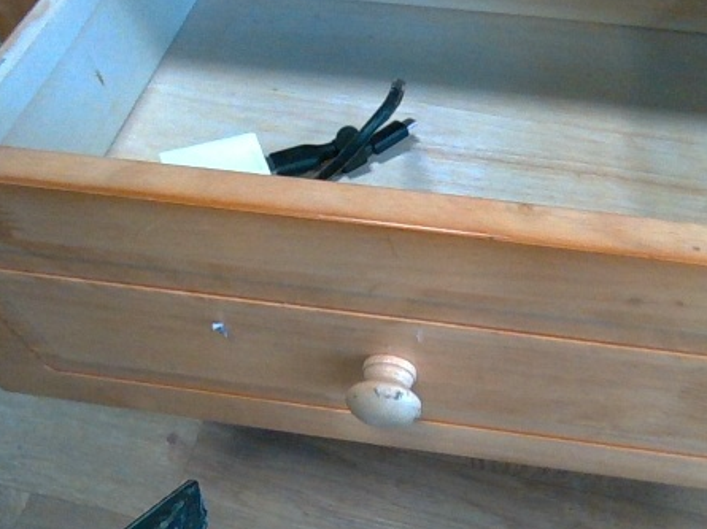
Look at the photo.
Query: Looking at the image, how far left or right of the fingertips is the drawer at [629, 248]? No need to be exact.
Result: Right by 0.05 m
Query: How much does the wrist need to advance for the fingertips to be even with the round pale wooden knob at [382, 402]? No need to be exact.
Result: 0.09 m
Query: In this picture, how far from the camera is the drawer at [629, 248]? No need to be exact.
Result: 0.16 m
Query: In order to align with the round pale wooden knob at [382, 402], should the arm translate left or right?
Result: Left
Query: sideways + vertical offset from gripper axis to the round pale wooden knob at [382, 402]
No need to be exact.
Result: Left by 0.01 m, then down by 0.05 m
